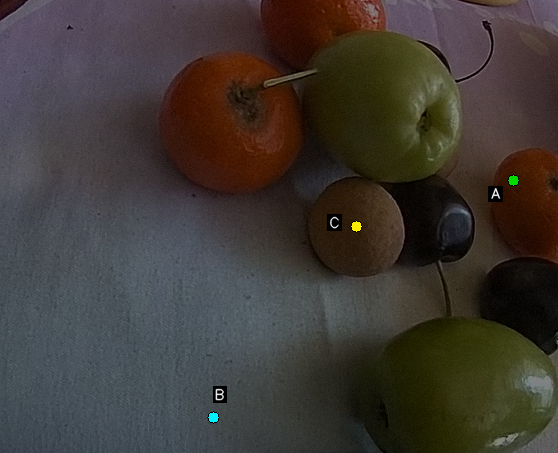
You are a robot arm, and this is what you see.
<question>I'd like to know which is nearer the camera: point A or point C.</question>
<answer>Point C is in front.</answer>
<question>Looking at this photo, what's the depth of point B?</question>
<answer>Estimated at 0.095 m.</answer>
